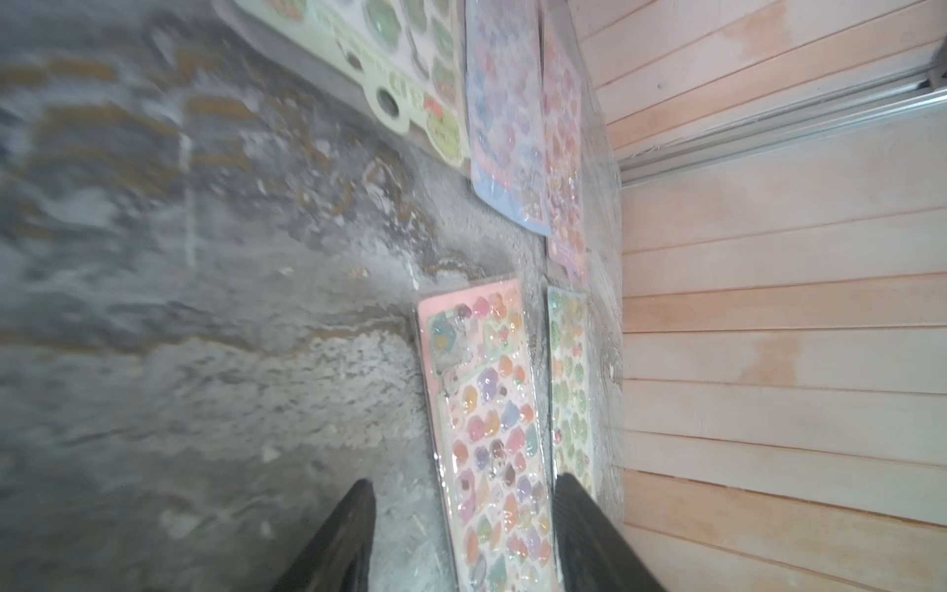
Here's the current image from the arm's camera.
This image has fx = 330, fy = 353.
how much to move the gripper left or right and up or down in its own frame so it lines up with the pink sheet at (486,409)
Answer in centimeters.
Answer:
right by 1.0 cm, down by 2.8 cm
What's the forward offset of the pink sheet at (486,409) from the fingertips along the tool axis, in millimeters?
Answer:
60 mm
